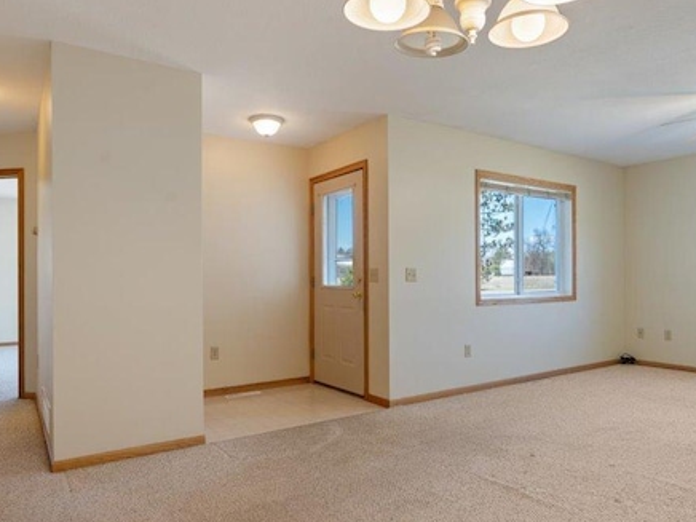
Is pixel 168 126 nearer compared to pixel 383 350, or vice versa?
pixel 168 126

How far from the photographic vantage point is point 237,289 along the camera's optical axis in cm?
523

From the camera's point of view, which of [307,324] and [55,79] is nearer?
[55,79]

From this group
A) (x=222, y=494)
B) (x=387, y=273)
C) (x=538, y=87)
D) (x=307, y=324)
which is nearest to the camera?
(x=222, y=494)

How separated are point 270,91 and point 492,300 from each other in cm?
292

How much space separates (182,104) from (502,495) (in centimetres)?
312

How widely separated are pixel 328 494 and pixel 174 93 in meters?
2.71

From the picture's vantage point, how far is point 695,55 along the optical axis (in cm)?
320

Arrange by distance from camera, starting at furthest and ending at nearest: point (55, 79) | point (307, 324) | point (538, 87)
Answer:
point (307, 324) → point (538, 87) → point (55, 79)

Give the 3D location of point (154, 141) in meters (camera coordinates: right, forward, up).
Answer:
(-1.25, 3.48, 0.77)

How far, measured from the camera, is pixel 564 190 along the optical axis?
5922mm

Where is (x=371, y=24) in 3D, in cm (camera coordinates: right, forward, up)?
(8, 178, 80)

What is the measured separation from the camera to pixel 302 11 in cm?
278

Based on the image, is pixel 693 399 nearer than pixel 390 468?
No

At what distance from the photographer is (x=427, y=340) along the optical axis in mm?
4707

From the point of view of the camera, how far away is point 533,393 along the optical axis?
4.83 m

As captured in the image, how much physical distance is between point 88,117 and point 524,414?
3.78 metres

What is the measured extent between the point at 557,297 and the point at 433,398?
6.98ft

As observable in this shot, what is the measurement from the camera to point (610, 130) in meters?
4.92

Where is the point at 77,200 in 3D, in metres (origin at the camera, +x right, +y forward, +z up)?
(-1.62, 3.22, 0.36)

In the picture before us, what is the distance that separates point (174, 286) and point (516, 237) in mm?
3696

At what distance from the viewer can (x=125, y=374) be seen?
332 cm

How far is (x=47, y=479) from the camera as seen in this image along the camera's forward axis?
2974 millimetres
